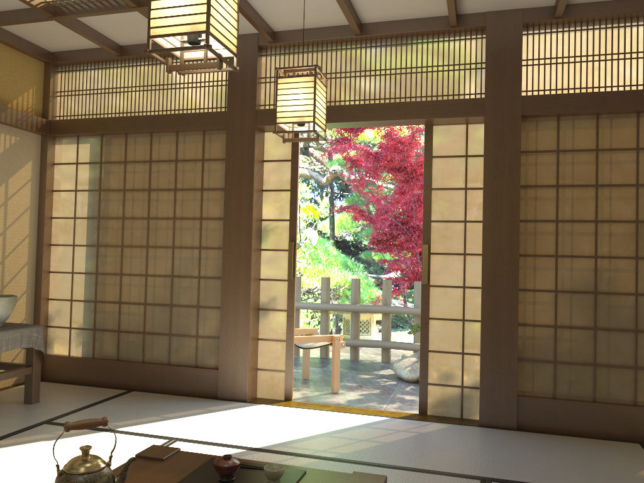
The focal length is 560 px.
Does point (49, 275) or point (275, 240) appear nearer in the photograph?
point (275, 240)

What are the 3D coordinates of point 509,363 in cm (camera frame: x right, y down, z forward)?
(132, 86, 393)

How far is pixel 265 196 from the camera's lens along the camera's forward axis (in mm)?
4703

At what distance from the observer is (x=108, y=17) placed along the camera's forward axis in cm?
435

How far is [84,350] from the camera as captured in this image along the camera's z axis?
197 inches

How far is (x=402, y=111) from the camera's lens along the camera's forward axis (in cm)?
421

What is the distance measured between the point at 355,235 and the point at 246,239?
6.21 metres

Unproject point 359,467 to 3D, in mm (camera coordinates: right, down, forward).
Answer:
(208, 1260, 3107)

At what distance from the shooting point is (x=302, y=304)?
282 inches

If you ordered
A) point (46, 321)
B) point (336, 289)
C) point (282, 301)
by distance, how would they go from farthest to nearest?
point (336, 289)
point (46, 321)
point (282, 301)

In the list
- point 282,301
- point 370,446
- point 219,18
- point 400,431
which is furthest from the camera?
point 282,301

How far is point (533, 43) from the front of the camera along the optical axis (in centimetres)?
405

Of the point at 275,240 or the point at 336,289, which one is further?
the point at 336,289

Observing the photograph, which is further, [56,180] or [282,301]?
[56,180]

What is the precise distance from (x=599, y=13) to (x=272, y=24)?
7.78 ft

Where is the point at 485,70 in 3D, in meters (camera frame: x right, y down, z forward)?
(1.19, -1.24, 4.05)

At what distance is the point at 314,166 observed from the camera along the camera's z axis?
34.9ft

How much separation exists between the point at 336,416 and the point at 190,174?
2328mm

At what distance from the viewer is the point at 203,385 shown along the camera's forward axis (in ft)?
15.2

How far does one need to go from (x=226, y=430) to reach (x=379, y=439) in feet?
3.33

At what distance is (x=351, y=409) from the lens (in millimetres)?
4360

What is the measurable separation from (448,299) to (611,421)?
4.44 feet

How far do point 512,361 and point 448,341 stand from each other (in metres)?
0.50
